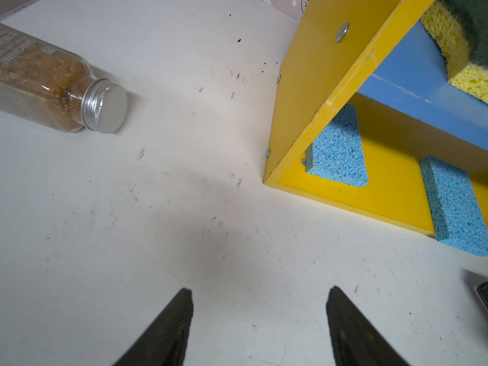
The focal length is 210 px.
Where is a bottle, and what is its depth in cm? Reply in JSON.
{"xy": [26, 78], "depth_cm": 14.7}
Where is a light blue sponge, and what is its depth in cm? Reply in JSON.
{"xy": [456, 212], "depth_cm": 27.1}
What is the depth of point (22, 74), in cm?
14.7
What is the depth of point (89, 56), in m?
0.227
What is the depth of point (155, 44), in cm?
26.4
